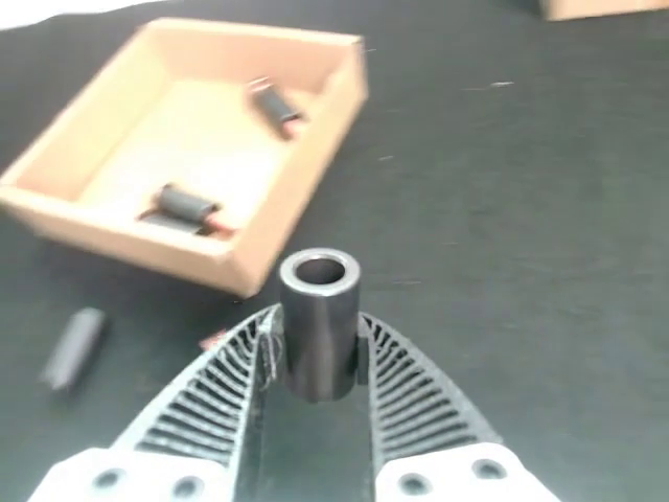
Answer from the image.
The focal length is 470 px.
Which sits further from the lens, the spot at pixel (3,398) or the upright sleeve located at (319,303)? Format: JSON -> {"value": "spot at pixel (3,398)"}
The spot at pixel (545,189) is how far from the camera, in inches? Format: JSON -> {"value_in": 9.7}
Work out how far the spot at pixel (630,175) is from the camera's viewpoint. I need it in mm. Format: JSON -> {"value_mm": 241}
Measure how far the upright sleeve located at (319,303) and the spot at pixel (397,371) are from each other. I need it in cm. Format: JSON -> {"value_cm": 2.3}
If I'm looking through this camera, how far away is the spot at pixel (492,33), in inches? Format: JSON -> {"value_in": 13.1}
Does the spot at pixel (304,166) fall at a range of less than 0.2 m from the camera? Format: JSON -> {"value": false}
